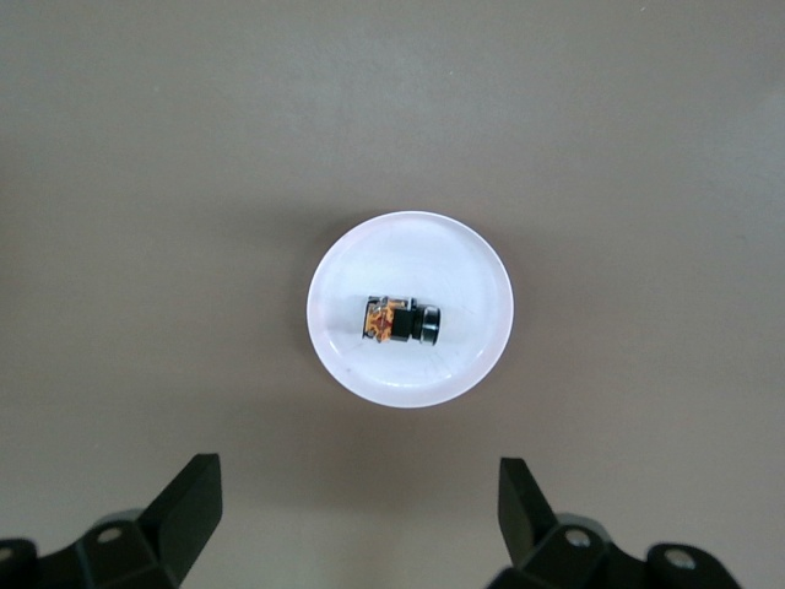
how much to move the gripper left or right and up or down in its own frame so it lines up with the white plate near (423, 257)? 3.9 centimeters right; 6.4 centimeters up.
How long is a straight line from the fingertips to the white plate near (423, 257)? 28.5 centimeters.
